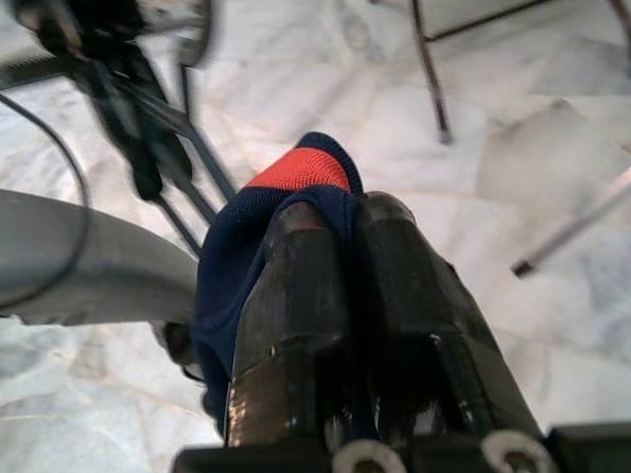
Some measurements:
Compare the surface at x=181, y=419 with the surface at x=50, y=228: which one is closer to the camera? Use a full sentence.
Of the surface at x=50, y=228 and the surface at x=181, y=419, the one nearer the lens is the surface at x=50, y=228.

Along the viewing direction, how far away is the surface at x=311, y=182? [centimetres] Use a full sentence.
The distance from the camera to the surface at x=311, y=182 comes out to 9.8 centimeters.

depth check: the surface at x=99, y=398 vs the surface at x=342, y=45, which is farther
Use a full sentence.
As for the surface at x=99, y=398 and the surface at x=342, y=45, the farther away is the surface at x=342, y=45.

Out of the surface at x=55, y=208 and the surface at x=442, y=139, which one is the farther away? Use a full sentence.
In this photo, of the surface at x=55, y=208 and the surface at x=442, y=139, the more distant one is the surface at x=442, y=139.

